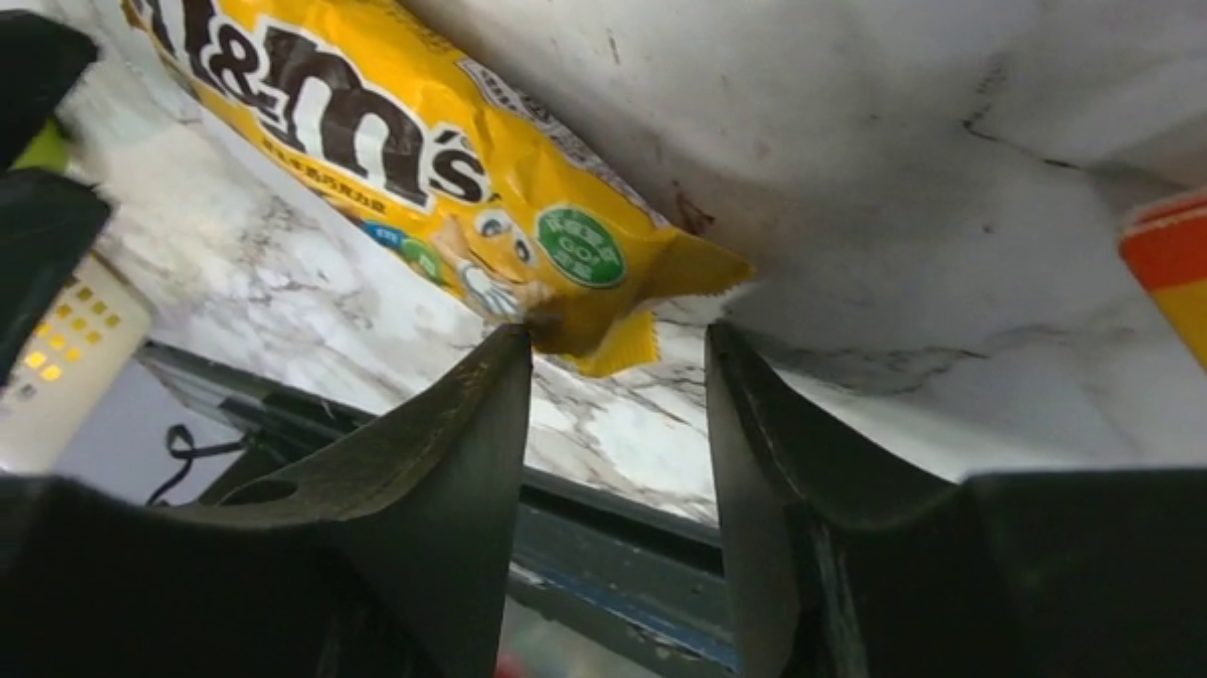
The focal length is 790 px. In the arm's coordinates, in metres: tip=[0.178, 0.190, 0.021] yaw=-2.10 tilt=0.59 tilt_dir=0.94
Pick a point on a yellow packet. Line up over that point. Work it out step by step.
Yellow packet: pixel (365, 103)
Where the gripper would land: (617, 341)
Offset right in the image ≈ -0.039 m
Offset up in the image ≈ 0.045 m
Image right, in the arm's axes = (cos(yaw), sin(yaw)) = (cos(-2.10), sin(-2.10)) = (-0.505, -0.863)
Image up, in the arm's axes = (-sin(yaw), cos(yaw)) = (0.863, -0.505)
Move = offset right × image right + offset up × image up = -0.039 × (-0.505, -0.863) + 0.045 × (0.863, -0.505) = (0.059, 0.011) m
Goal = tip + move = (0.178, 0.190) + (0.059, 0.011) = (0.237, 0.201) m
Length of the move = √(0.059² + 0.011²) = 0.060 m
Lined up to begin with (within 0.02 m)? 0.060 ≥ 0.02, so no
